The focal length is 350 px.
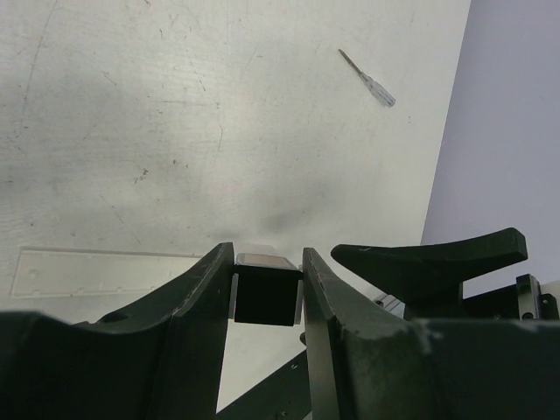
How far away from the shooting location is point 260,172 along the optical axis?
32.0 centimetres

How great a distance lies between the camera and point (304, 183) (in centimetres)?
37.5

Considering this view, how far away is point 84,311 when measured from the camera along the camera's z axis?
22.8 cm

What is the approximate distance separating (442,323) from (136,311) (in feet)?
0.218

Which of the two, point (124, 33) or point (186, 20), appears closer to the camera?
point (124, 33)

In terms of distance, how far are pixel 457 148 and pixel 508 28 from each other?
0.223 metres

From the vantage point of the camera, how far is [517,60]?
61.0cm

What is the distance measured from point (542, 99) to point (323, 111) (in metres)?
0.482

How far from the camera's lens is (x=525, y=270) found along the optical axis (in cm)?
65.7

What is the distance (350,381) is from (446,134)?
75.8cm

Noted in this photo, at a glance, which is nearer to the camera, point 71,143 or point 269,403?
point 71,143

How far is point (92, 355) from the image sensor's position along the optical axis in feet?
0.150

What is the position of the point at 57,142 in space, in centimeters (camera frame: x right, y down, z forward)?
(-12.4, -4.0, 19.2)

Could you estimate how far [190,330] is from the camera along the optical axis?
0.265ft

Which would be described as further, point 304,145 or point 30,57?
point 304,145

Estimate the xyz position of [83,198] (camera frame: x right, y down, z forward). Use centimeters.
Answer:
(-12.0, -1.0, 21.0)

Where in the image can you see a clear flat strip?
(105, 271)

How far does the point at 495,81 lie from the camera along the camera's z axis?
0.636 meters
